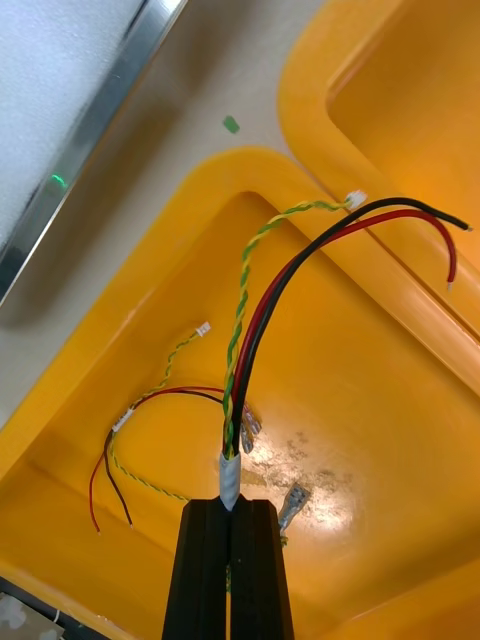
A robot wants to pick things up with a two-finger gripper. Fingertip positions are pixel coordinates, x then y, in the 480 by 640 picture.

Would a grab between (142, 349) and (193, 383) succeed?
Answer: Yes

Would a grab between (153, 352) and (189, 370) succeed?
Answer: Yes

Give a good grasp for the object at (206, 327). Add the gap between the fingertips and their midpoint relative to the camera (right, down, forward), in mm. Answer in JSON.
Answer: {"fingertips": [[146, 334], [206, 371]], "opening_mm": 43, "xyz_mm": [-33, 20, 237]}

